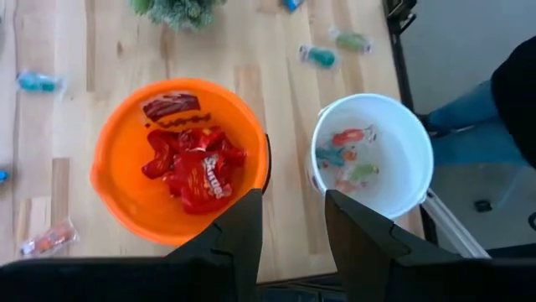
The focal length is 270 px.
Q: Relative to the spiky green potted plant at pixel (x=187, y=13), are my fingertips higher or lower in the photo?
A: Lower.
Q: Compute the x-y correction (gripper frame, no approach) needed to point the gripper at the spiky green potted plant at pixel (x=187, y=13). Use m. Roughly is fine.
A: Left by 0.12 metres, then up by 0.11 metres.
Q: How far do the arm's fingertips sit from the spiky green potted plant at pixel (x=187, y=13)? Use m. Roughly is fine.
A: 0.33 metres.
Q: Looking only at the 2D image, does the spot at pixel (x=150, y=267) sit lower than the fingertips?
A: Yes.
